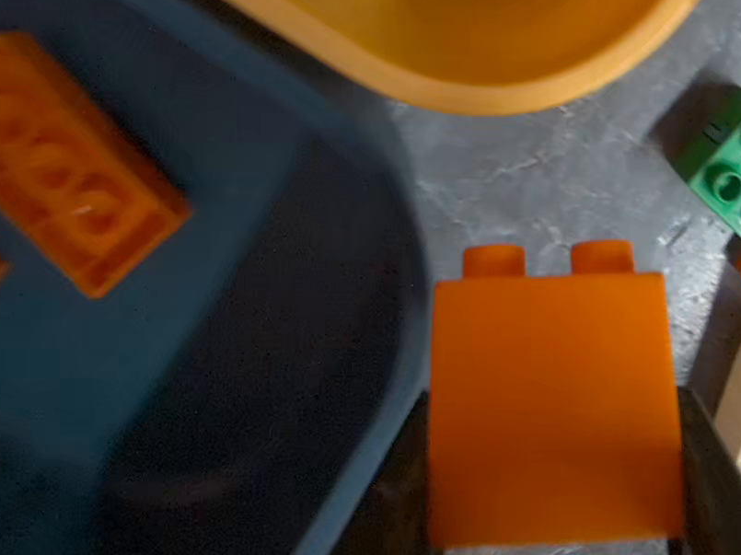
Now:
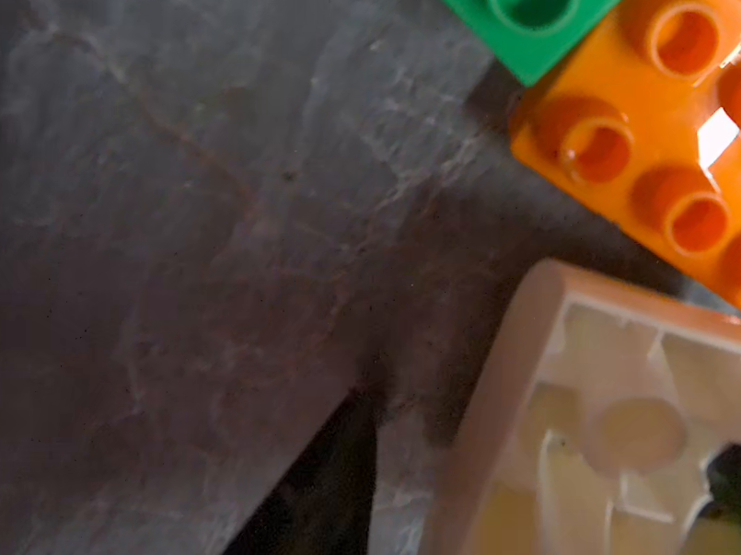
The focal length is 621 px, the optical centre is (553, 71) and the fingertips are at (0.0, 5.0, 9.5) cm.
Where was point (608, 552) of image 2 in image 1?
out of view
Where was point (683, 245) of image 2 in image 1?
out of view
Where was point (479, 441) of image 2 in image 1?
[738, 410]
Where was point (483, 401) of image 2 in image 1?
[734, 391]
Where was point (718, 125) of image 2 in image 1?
out of view
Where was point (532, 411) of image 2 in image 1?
out of view
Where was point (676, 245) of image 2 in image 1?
out of view
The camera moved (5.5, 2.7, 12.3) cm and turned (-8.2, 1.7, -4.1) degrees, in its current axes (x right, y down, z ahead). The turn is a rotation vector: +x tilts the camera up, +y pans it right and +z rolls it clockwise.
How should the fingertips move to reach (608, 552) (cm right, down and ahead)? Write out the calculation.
Same point in image 1: out of view, so can't triangulate
Depth ≈ 8.3 cm
Right of the camera ≈ 0.7 cm
Down from the camera ≈ 6.0 cm
Offset = (right, down, depth) − fingertips = (0.7, 6.0, 8.3) − (0.0, 5.0, 9.5) = (0.7, 1.0, -1.2) cm
Between the fingers? yes
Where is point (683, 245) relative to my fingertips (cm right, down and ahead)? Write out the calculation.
Same point in image 1: out of view, so can't triangulate
Depth ≈ 7.9 cm
Right of the camera = (x − centre x) × depth / focal length = (683 − 553) × 7.9 / 621 = 1.7 cm
Down from the camera = (y − centre y) × depth / focal length = (245 − 71) × 7.9 / 621 = 2.2 cm
Offset = (right, down, depth) − fingertips = (1.7, 2.2, 7.9) − (0.0, 5.0, 9.5) = (1.7, -2.8, -1.6) cm
Between the fingers? no
